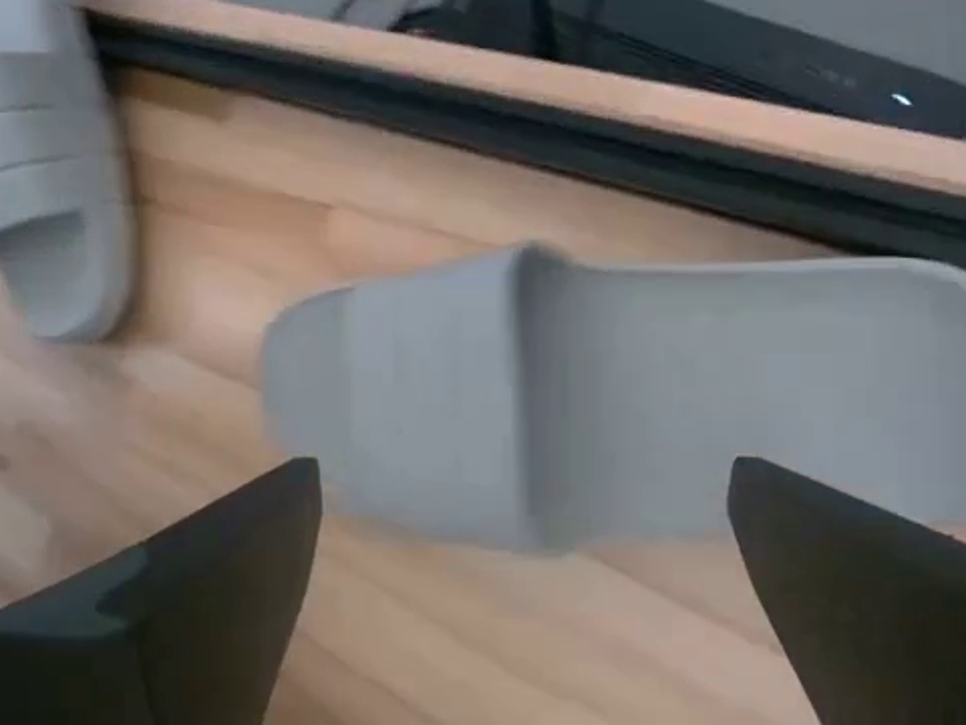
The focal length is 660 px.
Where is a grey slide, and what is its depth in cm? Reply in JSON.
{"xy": [526, 395], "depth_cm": 20.2}
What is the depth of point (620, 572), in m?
0.242
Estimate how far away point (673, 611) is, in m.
0.234
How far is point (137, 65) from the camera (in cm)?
35.2
